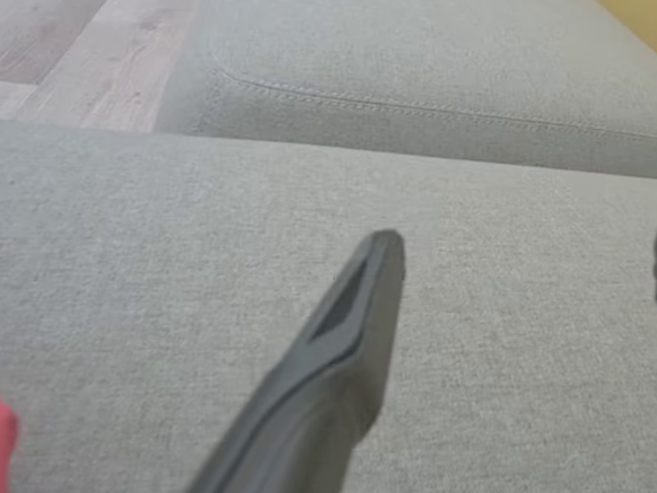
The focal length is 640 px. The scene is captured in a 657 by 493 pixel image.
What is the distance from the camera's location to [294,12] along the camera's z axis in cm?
59.8

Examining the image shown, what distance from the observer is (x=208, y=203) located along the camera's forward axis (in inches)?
12.42

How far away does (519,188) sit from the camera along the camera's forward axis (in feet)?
1.175

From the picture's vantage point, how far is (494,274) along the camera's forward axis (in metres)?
0.281

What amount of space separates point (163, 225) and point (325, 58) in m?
0.294

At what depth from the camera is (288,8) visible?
60.4cm

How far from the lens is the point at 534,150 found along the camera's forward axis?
0.542 metres

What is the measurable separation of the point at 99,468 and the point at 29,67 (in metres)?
1.163

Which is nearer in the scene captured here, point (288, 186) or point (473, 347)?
point (473, 347)

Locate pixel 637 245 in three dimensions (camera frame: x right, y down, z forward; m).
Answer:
(0.160, 0.001, 0.313)

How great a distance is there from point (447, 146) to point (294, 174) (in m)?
0.223

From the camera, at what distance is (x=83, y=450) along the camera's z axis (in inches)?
8.09

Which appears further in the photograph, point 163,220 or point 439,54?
point 439,54

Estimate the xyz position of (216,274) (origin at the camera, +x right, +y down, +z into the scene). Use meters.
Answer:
(-0.041, 0.010, 0.271)

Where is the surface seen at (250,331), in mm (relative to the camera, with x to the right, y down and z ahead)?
(-25, 29, 244)

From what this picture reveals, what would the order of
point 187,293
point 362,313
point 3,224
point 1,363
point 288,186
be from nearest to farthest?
1. point 362,313
2. point 1,363
3. point 187,293
4. point 3,224
5. point 288,186

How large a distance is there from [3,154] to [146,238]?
0.336 feet

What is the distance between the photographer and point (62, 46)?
1.300m

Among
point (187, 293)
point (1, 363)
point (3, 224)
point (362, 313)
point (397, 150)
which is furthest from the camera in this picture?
point (397, 150)

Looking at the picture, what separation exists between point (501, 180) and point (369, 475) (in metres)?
0.216

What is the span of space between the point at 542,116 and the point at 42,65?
0.964m

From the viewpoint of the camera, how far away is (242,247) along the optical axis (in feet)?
0.935

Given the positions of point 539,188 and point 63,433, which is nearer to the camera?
point 63,433
